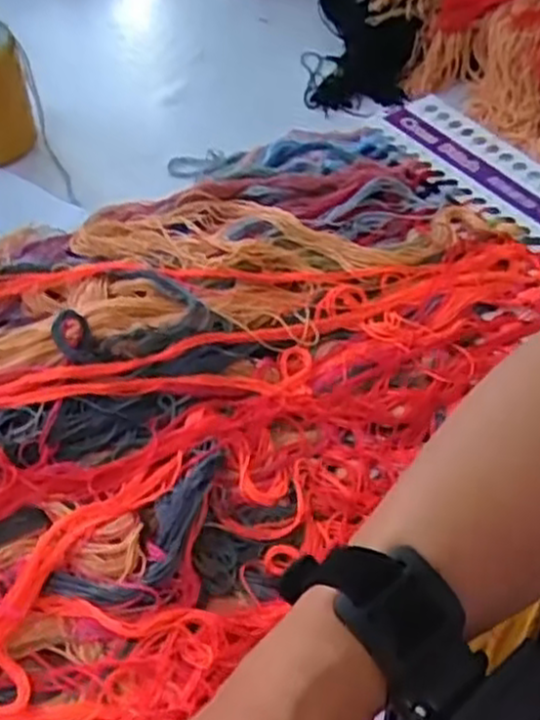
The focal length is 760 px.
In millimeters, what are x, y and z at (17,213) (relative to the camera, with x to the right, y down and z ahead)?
(-186, -108, 558)

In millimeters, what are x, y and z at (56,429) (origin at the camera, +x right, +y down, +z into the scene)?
(-112, 36, 392)

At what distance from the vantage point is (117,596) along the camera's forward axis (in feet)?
1.089

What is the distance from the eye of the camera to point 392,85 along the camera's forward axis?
66.2 cm

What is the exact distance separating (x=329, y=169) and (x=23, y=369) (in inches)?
11.10

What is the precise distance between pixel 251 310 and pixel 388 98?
28.2cm

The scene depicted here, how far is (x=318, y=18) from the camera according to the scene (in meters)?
0.730

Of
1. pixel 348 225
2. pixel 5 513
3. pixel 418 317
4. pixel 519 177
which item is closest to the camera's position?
pixel 5 513

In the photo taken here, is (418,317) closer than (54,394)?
No

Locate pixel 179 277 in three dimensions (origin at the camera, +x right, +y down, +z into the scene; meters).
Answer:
(-0.055, -0.049, 0.458)

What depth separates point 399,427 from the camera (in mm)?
413

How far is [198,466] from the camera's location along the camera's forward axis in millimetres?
371

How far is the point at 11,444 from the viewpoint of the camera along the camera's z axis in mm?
376

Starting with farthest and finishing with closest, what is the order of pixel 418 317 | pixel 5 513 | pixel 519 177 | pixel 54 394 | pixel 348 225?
1. pixel 519 177
2. pixel 348 225
3. pixel 418 317
4. pixel 54 394
5. pixel 5 513

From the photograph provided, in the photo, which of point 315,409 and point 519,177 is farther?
point 519,177

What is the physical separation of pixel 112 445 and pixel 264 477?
80 millimetres

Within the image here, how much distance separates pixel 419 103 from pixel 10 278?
36.9cm

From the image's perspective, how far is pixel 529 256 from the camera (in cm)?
49.9

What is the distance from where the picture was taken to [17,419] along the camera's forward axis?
38.7 centimetres

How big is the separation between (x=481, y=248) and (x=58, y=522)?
311mm

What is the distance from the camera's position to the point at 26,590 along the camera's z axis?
1.080 feet

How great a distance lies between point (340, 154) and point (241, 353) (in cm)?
22.7

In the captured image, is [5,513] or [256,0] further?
[256,0]
